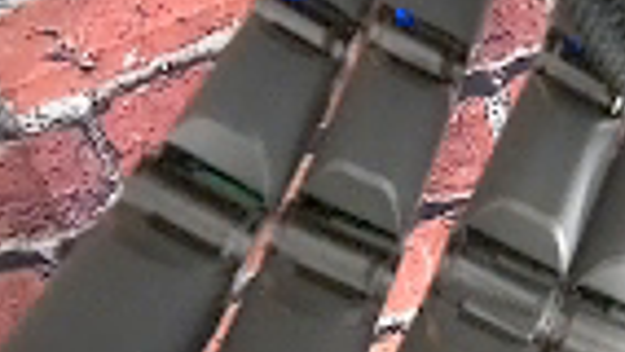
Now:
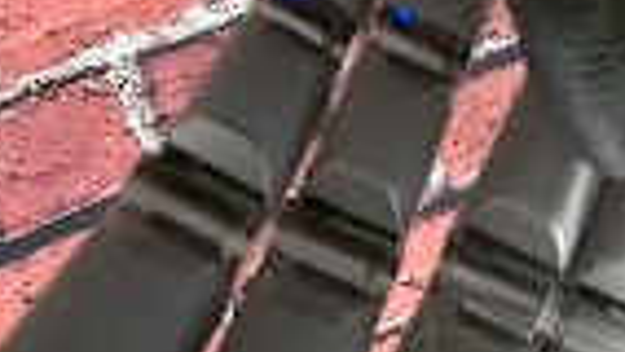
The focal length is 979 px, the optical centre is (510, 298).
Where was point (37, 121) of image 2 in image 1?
[165, 96]
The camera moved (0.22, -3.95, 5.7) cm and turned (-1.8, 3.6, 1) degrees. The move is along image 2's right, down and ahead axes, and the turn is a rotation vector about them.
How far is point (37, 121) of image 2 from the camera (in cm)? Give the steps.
Match in image 1: (165, 96)
Lens distortion: small, but non-square pixels can throw off triangulation
Estimated depth ≈ 50.5 cm
